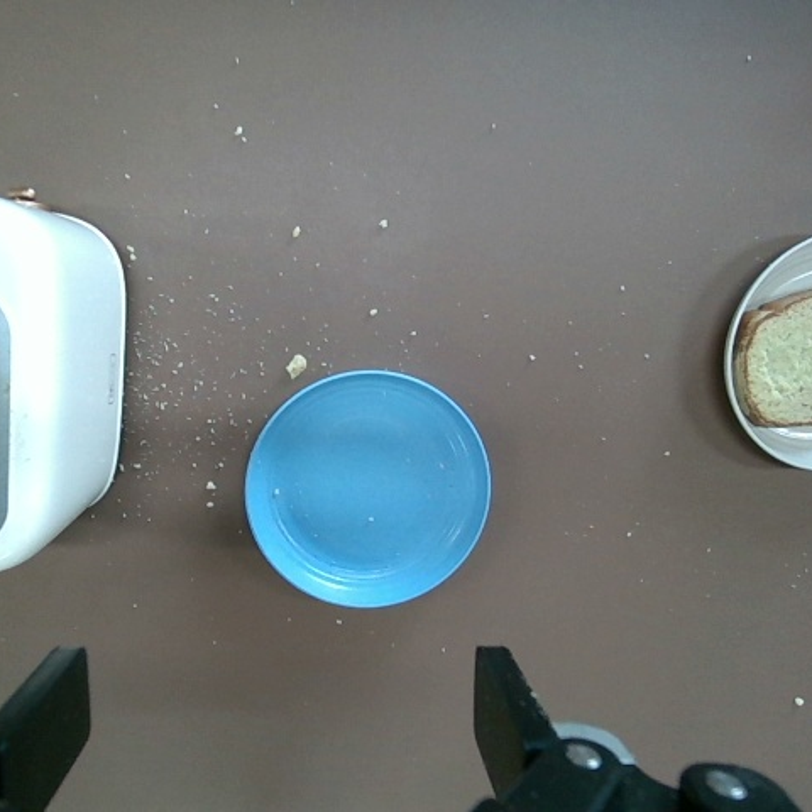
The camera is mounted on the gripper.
The blue plate at (367, 488) measures 0.200 m across.
The z-distance from the camera to the beige plate at (811, 452) is 0.551 m.
The distance between the lens and the white toaster is 0.361 m.
The blue plate at (367, 488) appears at a camera distance of 0.546 m.
